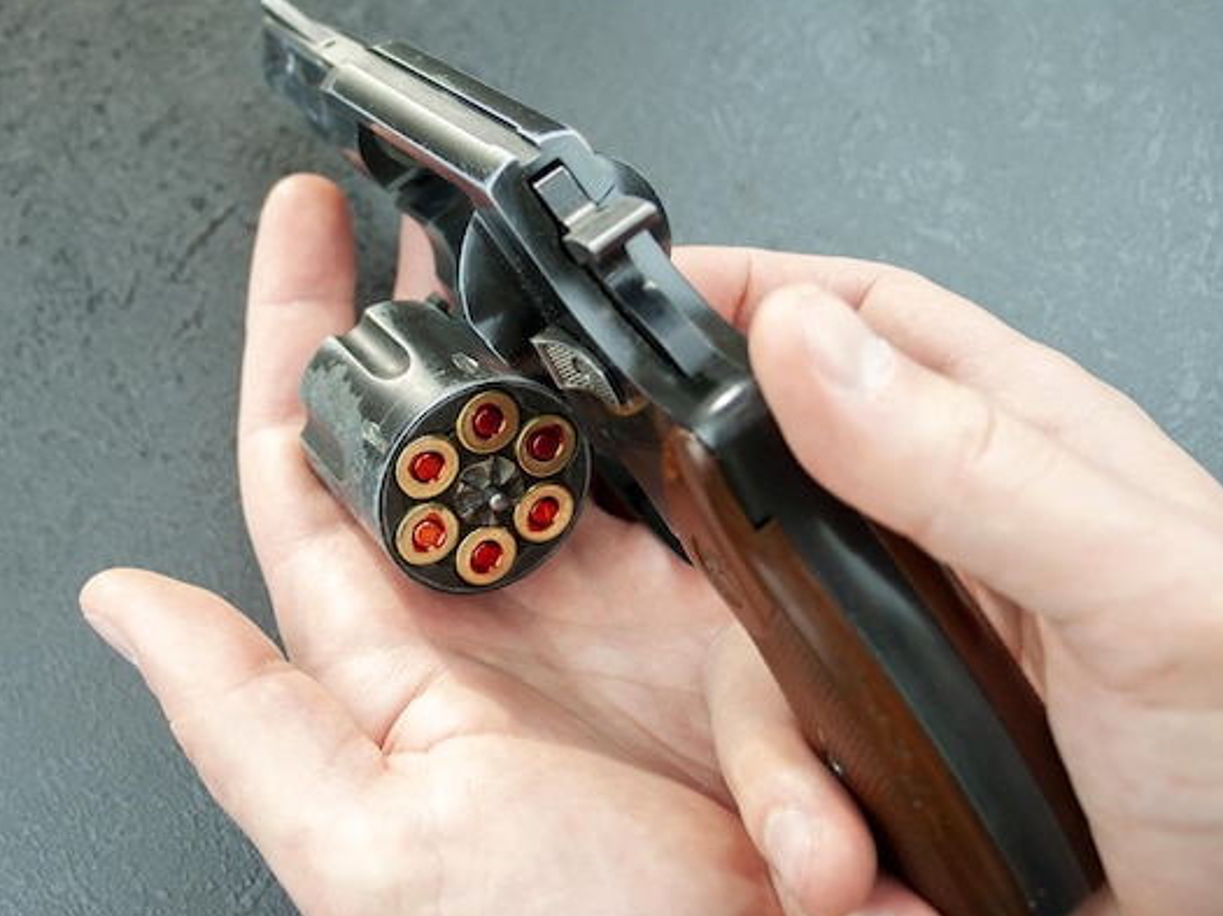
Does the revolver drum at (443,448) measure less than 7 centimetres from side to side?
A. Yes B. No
A. Yes
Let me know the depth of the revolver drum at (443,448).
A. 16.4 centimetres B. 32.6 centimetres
B. 32.6 centimetres
